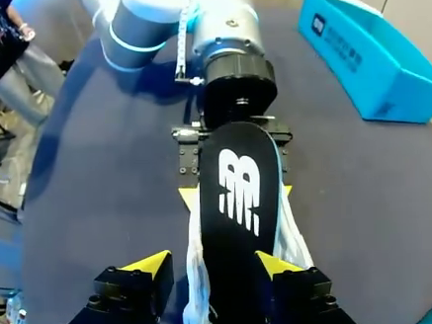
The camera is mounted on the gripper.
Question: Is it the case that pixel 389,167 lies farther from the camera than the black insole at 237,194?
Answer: yes

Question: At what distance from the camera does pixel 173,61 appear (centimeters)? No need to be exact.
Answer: From the lens, pixel 173,61 is about 39 cm away.

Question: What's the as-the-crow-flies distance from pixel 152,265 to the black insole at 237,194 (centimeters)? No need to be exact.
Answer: The 3D distance between pixel 152,265 and the black insole at 237,194 comes to 8 cm.

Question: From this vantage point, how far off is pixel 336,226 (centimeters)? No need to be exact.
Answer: Relative to the camera, pixel 336,226 sits at a depth of 24 cm.

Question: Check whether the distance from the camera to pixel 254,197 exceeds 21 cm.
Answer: no

